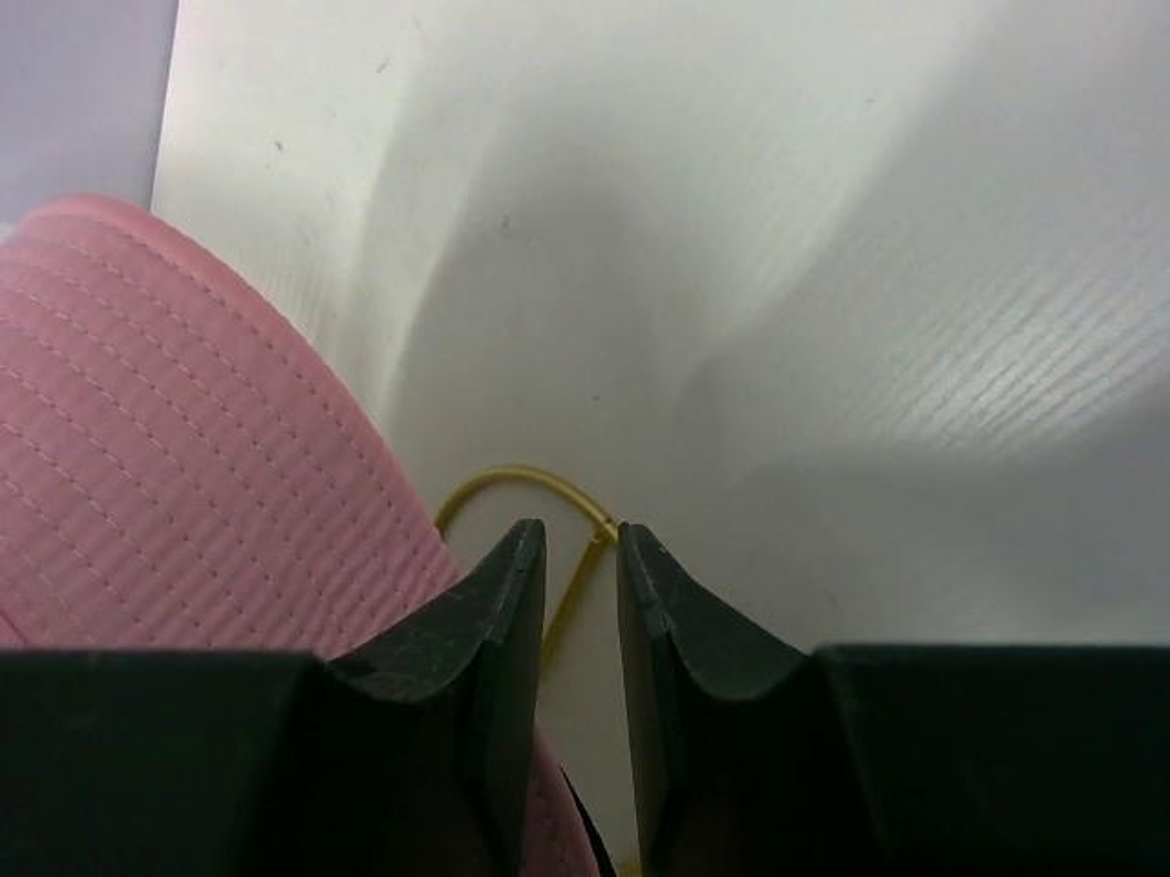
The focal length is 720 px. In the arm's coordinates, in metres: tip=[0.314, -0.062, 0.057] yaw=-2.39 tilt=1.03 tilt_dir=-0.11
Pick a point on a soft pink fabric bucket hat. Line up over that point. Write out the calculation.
Soft pink fabric bucket hat: at (202, 492)
Going straight down, the gripper lands at: (724, 485)
Gap right in the image ≈ -0.022 m
Gap up in the image ≈ 0.014 m
Image right, in the arm's axes = (cos(yaw), sin(yaw)) = (cos(-2.39), sin(-2.39)) = (-0.731, -0.683)
Image up, in the arm's axes = (-sin(yaw), cos(yaw)) = (0.683, -0.731)
Move = gap right · image right + gap up · image up = -0.022 · (-0.731, -0.683) + 0.014 · (0.683, -0.731) = (0.026, 0.005) m
Target = tip + move = (0.314, -0.062) + (0.026, 0.005) = (0.340, -0.057) m
Length of the move = √(0.026² + 0.005²) = 0.026 m
Already lined up (within 0.02 m)? 0.026 ≥ 0.02, so no
